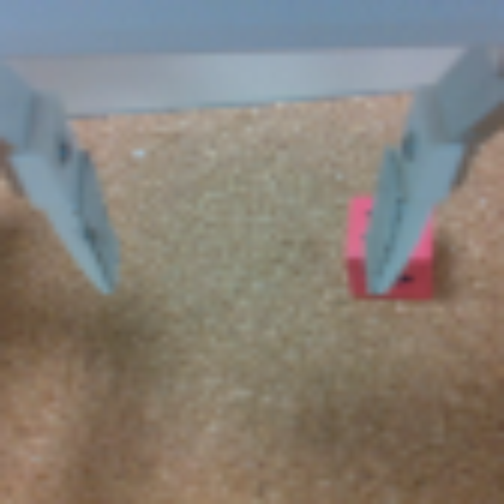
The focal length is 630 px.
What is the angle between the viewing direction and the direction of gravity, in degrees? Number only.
37
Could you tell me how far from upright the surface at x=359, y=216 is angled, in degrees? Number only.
83
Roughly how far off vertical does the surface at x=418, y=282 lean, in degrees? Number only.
1
